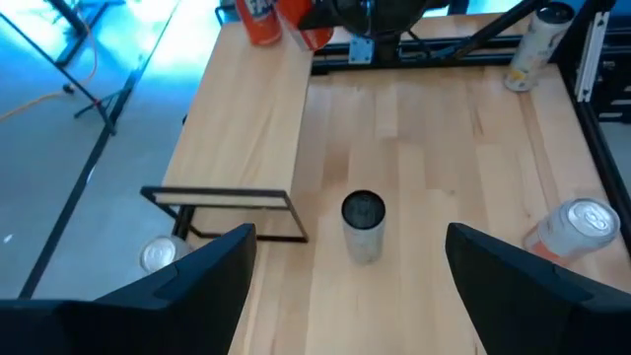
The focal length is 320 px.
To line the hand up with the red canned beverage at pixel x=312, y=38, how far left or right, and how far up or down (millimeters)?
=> Left: 22 mm and up: 94 mm.
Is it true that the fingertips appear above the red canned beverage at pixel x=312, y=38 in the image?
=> No.
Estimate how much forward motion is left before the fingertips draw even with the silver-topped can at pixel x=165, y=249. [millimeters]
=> About 284 mm.
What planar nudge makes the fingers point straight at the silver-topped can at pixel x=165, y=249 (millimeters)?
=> Left: 224 mm and down: 185 mm.
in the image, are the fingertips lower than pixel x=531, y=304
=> No.
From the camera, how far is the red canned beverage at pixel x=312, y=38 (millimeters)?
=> About 491 mm.
